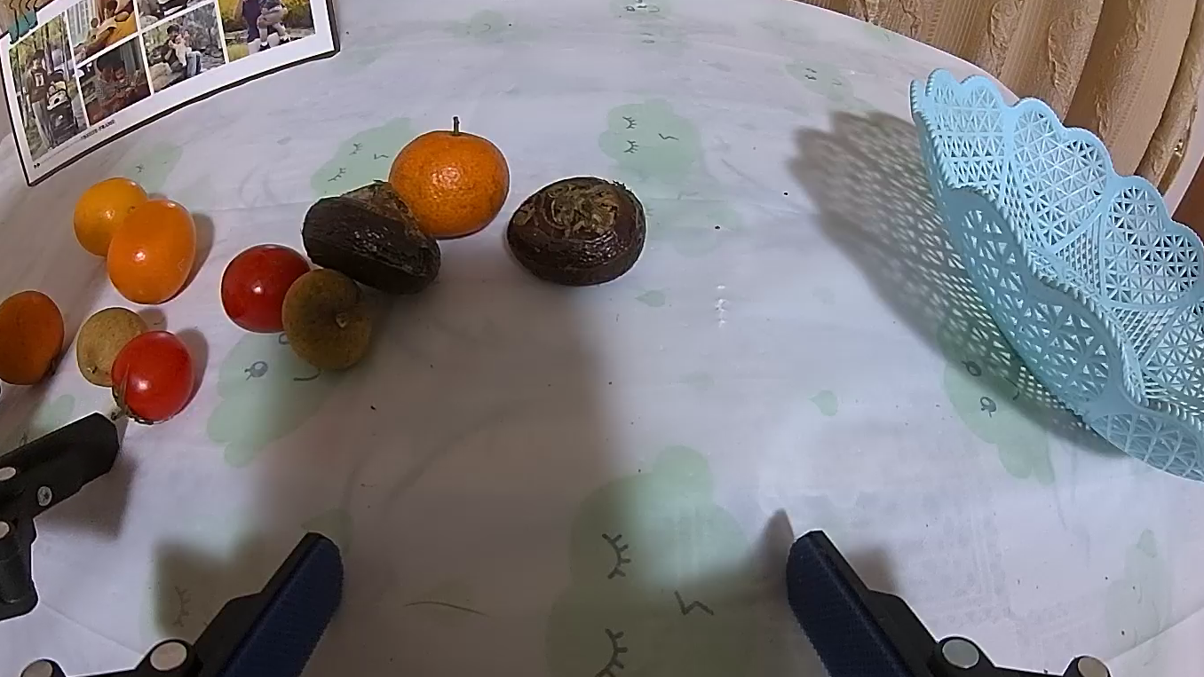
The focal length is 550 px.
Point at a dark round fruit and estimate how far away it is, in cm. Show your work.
Pixel: (577, 232)
Endpoints: (507, 231), (645, 231)
Apparent size = 645 - 507 = 138 px
Real size ≈ 4.1 cm
Depth = focal length × real size / apparent size = 550 × 4.1 / 138 = 16.3 cm
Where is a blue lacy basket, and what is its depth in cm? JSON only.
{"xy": [997, 163], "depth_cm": 18.1}
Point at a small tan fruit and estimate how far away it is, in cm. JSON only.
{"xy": [109, 328], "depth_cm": 13.0}
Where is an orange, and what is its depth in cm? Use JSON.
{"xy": [449, 176], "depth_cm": 15.5}
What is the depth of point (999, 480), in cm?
11.8
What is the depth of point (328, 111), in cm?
24.5
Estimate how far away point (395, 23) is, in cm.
33.6
